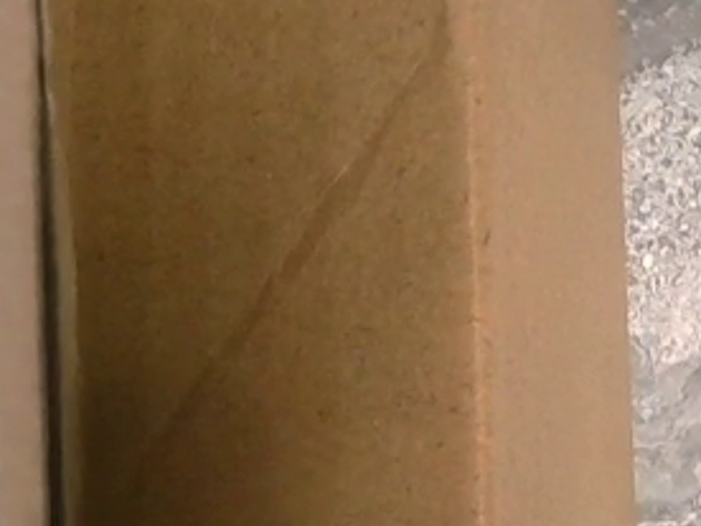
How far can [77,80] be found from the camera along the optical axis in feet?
0.284

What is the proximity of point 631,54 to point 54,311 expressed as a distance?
196 millimetres

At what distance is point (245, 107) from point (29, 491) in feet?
0.120

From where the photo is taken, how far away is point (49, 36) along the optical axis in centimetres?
8.7

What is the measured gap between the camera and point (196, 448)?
8.1cm

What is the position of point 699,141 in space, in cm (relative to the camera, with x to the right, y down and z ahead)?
(7.9, -2.7, 23.9)

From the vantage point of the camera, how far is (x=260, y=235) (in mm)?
84

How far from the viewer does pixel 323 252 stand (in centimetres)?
8.3

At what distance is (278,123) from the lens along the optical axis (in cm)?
8.5

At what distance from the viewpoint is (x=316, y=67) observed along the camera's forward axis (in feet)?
0.281

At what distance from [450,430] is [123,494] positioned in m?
0.028

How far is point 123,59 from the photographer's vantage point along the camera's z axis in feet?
0.285

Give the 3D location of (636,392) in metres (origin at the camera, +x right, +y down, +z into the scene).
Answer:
(0.065, 0.030, 0.231)

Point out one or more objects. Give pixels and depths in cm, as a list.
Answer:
- paper box (303, 392): 8.1 cm
